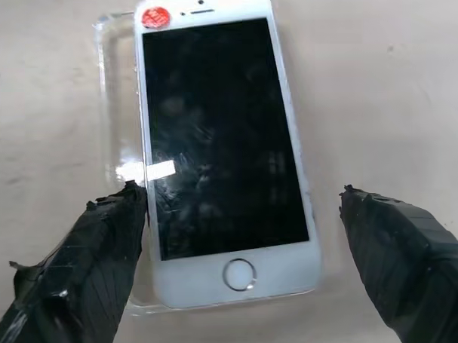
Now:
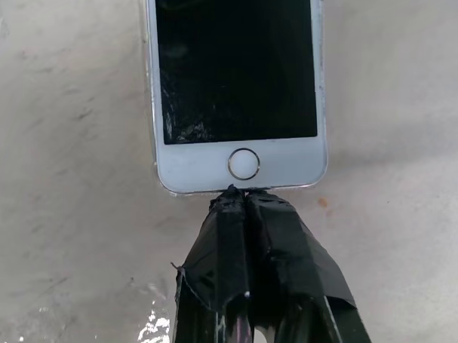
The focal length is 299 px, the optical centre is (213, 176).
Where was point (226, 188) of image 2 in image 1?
on the gripper
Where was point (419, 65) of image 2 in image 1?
[325, 149]
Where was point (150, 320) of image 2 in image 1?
out of view
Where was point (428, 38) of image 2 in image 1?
[331, 127]
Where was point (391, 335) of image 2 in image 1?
out of view
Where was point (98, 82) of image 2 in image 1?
[29, 149]
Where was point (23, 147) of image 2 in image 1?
out of view
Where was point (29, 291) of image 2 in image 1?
out of view
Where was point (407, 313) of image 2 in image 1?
out of view
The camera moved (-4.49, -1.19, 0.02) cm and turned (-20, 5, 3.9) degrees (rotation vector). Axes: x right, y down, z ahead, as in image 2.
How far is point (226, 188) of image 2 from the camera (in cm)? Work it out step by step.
In image 1: it moves with the camera, so can't triangulate
Depth ≈ 9.8 cm
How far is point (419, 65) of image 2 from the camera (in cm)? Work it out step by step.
In image 1: (325, 149)
Lens distortion: small
Without the rotation = (325, 149) rotated by (20, -5, -3.9) degrees = (300, 31)
Shift in x = 300 - 419 = -119 px
Pixels from centre = 300 - 213 = 87 px
Depth = (focal length · move right - pixels from centre · move ahead) / shift = (299 · (-4.49) - 87 · 0.02) / (-119) = (-1342.51 - 1.74) / (-119) = -1344.25 / (-119) = 11.3 cm
